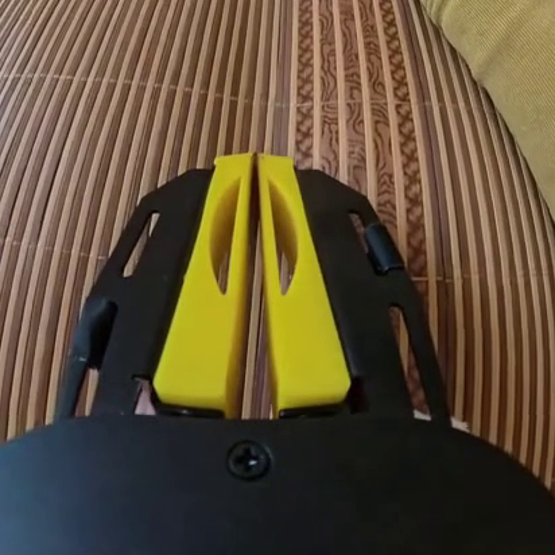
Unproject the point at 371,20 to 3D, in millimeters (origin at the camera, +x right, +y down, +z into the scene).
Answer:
(62, -154, 193)

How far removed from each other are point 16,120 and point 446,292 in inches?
9.39

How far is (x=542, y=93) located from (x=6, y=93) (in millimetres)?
299

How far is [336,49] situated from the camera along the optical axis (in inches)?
7.44

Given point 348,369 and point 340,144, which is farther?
point 340,144

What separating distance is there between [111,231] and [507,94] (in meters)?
0.216

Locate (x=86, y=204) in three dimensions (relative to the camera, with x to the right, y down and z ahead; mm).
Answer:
(-90, -31, 162)

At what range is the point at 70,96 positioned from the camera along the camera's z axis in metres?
0.170

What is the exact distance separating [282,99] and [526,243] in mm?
149

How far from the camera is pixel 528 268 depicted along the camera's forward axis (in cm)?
17.0

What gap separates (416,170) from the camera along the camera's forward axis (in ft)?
0.585

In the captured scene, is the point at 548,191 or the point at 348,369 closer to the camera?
the point at 348,369

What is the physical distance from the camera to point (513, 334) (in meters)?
0.165

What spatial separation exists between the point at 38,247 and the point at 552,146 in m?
0.259

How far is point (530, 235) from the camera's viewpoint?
0.174 metres

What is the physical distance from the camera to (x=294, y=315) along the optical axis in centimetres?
7.8

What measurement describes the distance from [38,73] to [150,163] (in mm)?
98

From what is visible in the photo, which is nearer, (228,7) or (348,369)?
(348,369)

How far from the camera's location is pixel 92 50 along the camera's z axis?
17.5 centimetres

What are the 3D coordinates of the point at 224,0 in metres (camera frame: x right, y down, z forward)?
(-0.032, -0.170, 0.190)

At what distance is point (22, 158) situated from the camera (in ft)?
0.525
